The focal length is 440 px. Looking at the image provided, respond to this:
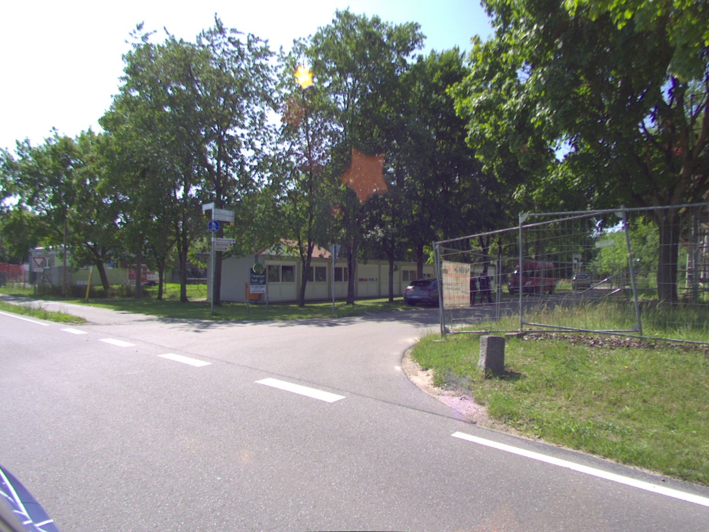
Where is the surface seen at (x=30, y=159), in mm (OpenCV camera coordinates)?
(-23785, -7614, 32674)

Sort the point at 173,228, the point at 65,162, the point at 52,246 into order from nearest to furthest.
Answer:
the point at 173,228 → the point at 65,162 → the point at 52,246

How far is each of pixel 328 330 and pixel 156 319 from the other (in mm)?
7233

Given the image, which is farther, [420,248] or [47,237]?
[47,237]

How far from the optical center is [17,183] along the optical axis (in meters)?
33.0

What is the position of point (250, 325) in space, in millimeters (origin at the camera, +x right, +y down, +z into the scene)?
(-3191, 1758, 13590)

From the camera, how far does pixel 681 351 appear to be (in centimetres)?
561

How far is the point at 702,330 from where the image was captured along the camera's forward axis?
6506 mm

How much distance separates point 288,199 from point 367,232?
5.24 m

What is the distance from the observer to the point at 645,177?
417 inches

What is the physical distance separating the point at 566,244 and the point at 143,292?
40577mm

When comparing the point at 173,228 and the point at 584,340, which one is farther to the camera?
the point at 173,228

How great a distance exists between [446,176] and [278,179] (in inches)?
509

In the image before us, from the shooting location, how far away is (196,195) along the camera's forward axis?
26.8 meters

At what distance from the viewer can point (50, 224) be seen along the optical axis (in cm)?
3484

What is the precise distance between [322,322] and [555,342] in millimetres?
8813

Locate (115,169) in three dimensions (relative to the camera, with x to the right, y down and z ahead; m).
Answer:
(-13.66, -5.37, 25.36)

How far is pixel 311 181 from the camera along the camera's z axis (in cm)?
2042

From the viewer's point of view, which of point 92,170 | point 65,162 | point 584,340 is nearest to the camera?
point 584,340

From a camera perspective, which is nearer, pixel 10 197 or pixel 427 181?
pixel 427 181

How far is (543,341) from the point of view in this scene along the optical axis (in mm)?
6972

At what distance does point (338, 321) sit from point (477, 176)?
15.6 m

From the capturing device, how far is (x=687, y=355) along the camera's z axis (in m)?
5.44
